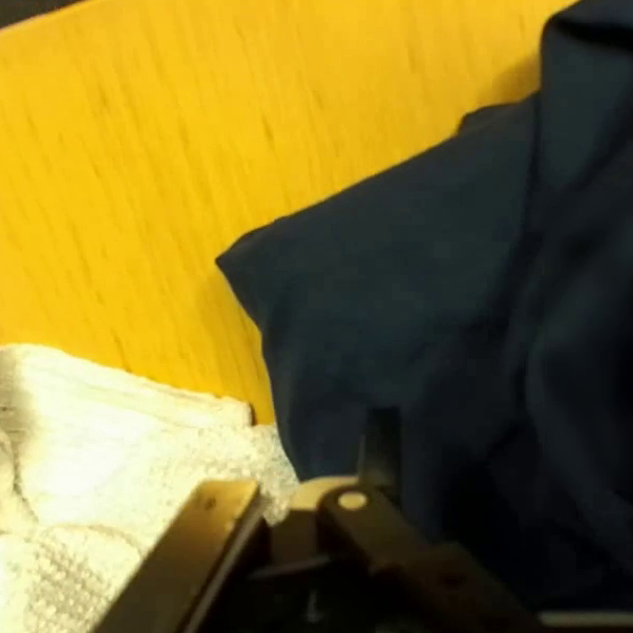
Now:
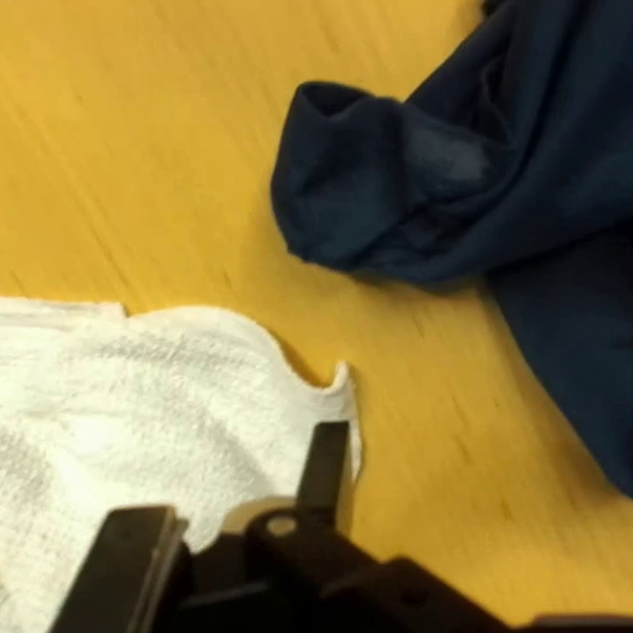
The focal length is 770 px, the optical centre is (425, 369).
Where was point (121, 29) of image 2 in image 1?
[349, 56]
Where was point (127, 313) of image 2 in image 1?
[254, 419]
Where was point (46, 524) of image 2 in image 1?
out of view
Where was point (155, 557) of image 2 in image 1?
on the gripper
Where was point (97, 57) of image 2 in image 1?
[306, 85]
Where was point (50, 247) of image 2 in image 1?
[175, 312]
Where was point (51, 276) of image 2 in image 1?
[166, 349]
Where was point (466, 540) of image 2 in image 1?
out of view
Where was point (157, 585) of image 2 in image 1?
on the gripper
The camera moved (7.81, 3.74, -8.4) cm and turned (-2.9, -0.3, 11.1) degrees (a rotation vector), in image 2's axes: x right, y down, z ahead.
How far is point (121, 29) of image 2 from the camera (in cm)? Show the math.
In image 1: (349, 56)
Lens distortion: small
With the camera's turn undone = (349, 56) rotated by (2.9, 0.3, -11.1) degrees = (288, 31)
Disparity in x = 288 - 121 = 167 px
Pixels from centre = 288 - 425 = -137 px
Depth = (focal length * move right - pixels from centre * move ahead) / disparity = (770 * 7.81 - (-137) * (-8.4)) / 167 = (6013.7 - 1150.8) / 167 = 4862.9 / 167 = 29.1 cm
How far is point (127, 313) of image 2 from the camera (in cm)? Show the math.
In image 1: (254, 419)
Lens distortion: small
With the camera's turn undone = (254, 419) rotated by (2.9, 0.3, -11.1) degrees = (268, 412)
Disparity in x = 268 - 127 = 141 px
Pixels from centre = 268 - 425 = -157 px
Depth = (focal length * move right - pixels from centre * move ahead) / disparity = (770 * 7.81 - (-157) * (-8.4)) / 141 = (6013.7 - 1318.8) / 141 = 4694.9 / 141 = 33.3 cm
